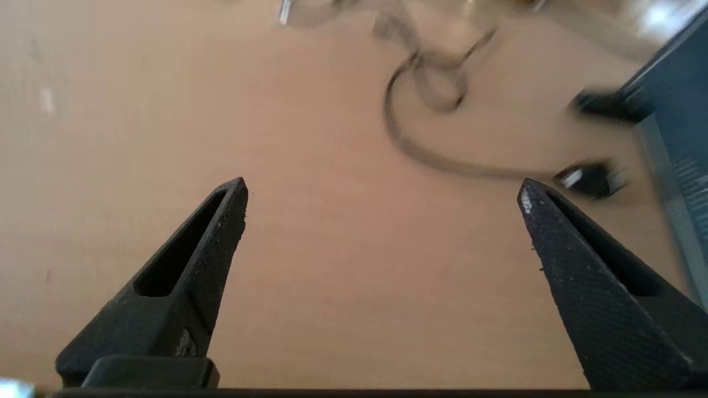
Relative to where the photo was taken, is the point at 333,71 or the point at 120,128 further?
the point at 333,71

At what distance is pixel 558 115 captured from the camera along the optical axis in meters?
0.343

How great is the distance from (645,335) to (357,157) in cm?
23.3

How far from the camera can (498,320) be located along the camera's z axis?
23.4 centimetres

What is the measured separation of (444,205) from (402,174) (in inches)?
1.60

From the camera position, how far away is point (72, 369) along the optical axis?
0.058 meters

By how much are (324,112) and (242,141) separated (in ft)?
0.240

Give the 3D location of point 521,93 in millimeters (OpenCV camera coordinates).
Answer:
(164, -106, 351)

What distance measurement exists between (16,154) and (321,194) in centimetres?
21.5

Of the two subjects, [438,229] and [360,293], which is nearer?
[360,293]

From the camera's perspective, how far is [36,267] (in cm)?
21.1

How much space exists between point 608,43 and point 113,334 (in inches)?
20.87

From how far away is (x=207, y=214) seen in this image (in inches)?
3.80

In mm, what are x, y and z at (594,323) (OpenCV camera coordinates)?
(55, 28, 81)

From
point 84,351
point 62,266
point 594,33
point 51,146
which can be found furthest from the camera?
point 594,33

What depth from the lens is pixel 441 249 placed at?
255 millimetres

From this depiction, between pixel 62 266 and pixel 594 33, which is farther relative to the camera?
pixel 594 33

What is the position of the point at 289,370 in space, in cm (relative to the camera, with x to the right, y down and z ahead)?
(-3.8, 9.7, 20.2)

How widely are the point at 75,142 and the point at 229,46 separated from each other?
15.2 centimetres

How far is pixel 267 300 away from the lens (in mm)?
220

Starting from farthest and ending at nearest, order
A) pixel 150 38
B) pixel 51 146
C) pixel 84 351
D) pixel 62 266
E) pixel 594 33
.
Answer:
pixel 594 33 → pixel 150 38 → pixel 51 146 → pixel 62 266 → pixel 84 351

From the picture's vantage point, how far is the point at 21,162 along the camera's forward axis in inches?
9.62

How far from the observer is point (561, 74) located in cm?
37.4
